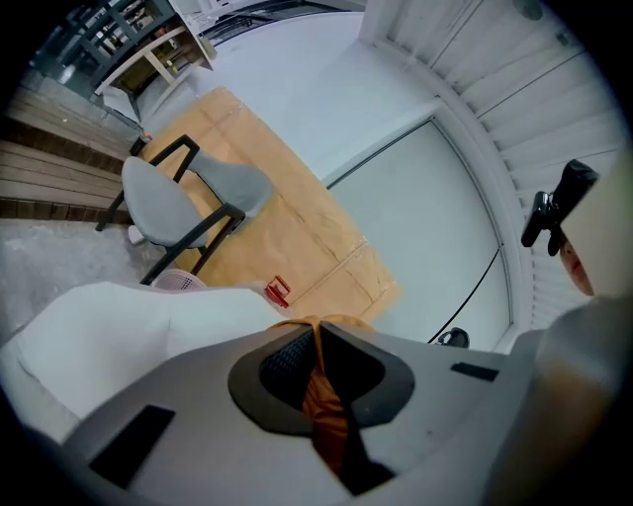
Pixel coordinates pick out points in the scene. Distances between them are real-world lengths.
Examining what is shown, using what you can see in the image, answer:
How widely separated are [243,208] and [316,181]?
41.1 centimetres

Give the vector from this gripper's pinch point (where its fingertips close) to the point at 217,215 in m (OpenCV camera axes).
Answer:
(-0.286, -0.152, 0.268)

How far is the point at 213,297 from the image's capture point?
0.734 feet

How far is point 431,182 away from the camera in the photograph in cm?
104.1

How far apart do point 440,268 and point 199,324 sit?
1.571 m

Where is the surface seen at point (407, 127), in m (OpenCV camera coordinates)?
(0.789, -1.041, 0.930)

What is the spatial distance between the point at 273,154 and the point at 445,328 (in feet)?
6.804

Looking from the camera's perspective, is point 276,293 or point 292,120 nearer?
point 276,293

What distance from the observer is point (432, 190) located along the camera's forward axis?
104.5 cm

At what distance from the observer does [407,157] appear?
1.029 metres

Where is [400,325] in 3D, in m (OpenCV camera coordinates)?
(0.729, 0.644, 1.099)

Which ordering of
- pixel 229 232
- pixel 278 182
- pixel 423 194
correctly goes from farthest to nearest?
pixel 423 194 → pixel 278 182 → pixel 229 232

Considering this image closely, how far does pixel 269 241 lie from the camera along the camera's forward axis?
771 mm

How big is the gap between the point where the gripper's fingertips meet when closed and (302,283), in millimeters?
705

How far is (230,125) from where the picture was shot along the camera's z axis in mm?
691

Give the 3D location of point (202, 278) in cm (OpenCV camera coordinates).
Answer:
(-65.0, 16.1, 73.9)

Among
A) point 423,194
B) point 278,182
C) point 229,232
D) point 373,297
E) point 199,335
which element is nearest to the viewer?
point 199,335

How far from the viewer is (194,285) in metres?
0.524

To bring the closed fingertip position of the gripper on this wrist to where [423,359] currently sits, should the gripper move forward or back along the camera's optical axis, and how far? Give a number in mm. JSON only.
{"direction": "back", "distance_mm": 56}

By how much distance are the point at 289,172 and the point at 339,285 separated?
0.680 meters

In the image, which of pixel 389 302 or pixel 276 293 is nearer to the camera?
pixel 276 293

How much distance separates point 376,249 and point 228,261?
976 mm

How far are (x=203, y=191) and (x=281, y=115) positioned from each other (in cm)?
69.1

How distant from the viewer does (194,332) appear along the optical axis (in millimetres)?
181

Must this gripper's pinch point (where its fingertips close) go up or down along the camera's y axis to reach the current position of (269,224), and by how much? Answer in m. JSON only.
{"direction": "up", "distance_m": 0.189}

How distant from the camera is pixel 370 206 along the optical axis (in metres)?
1.042

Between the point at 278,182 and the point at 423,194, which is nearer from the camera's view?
the point at 278,182
